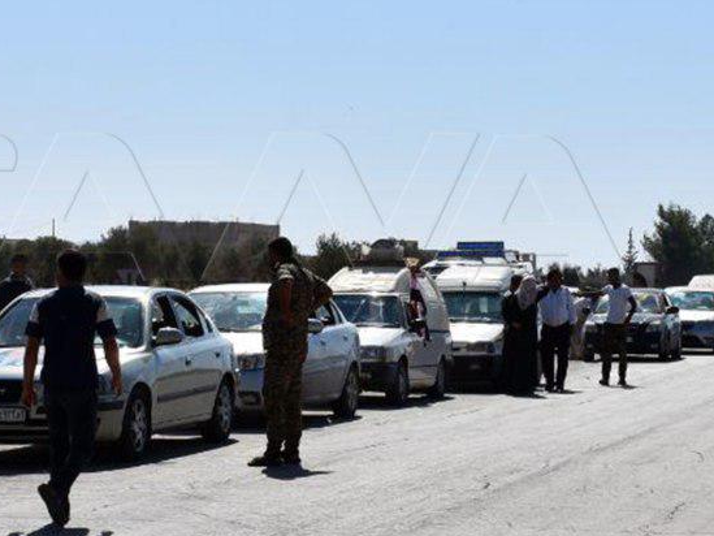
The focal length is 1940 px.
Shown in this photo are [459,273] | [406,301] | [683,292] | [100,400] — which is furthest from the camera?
[683,292]

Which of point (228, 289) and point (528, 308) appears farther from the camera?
point (528, 308)

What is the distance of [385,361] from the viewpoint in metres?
26.3

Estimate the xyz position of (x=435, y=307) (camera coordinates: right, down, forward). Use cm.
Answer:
(116, 59, 2903)

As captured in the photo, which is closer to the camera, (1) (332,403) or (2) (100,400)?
(2) (100,400)

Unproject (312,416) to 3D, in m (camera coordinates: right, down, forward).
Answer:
(-0.55, 1.86, 24.27)

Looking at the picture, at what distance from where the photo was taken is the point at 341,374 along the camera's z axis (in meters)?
23.5

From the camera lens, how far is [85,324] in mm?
12742

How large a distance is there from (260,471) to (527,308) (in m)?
14.4

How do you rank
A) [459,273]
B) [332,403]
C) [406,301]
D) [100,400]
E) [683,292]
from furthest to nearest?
[683,292]
[459,273]
[406,301]
[332,403]
[100,400]

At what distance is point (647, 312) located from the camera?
44.1m

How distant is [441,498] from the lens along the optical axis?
14.1m

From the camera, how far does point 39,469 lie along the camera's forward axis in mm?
16608

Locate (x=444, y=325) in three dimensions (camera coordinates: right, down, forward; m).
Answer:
(1.29, 0.86, 29.01)

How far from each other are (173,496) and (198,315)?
5.51 m

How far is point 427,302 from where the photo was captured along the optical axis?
28.7m

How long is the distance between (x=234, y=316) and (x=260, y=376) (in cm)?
170

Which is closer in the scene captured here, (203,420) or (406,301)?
(203,420)

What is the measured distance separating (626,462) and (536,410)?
811cm

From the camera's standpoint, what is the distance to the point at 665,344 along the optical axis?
43.8 m

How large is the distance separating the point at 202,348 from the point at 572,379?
55.8 feet

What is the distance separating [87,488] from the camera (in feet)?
48.1

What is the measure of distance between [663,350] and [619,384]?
1138 cm
